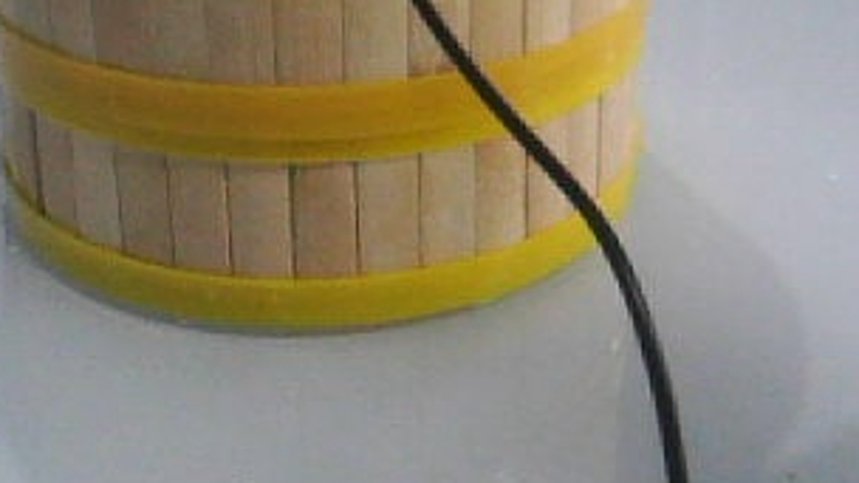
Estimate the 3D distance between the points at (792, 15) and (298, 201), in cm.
32.1
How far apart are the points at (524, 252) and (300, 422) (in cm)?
8.6
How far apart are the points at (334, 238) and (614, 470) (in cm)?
9.8
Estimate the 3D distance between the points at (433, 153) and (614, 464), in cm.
9.6
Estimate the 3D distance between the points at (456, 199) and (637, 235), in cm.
8.7
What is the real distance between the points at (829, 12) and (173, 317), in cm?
35.6
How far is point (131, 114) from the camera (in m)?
0.382
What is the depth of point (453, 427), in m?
0.367
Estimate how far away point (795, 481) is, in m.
0.347
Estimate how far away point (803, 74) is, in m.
0.568
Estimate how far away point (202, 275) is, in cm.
39.7
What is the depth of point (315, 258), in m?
0.391
